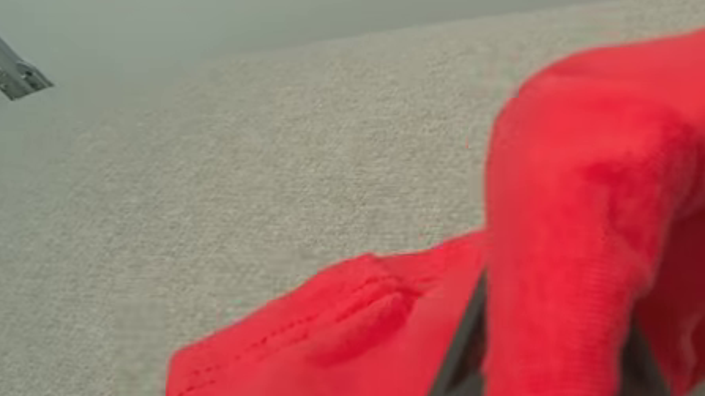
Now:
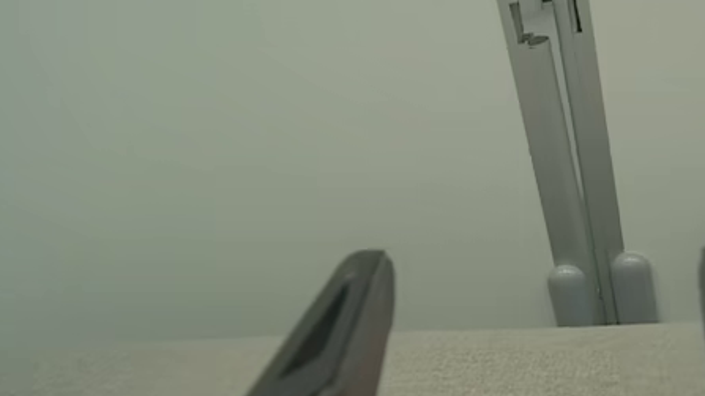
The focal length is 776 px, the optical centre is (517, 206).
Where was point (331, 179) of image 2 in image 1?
out of view
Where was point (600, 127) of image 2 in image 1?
out of view
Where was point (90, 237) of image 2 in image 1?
out of view
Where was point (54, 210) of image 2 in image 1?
out of view
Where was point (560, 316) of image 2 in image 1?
out of view
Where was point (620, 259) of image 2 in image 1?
out of view
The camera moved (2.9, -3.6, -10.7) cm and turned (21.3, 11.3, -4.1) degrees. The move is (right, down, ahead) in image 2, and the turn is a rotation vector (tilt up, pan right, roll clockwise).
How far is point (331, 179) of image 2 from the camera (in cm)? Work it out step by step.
Match in image 1: out of view, so can't triangulate
Depth by eye ≈ 73.1 cm
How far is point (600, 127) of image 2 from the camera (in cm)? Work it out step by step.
Match in image 1: out of view, so can't triangulate
Depth by eye ≈ 68.0 cm
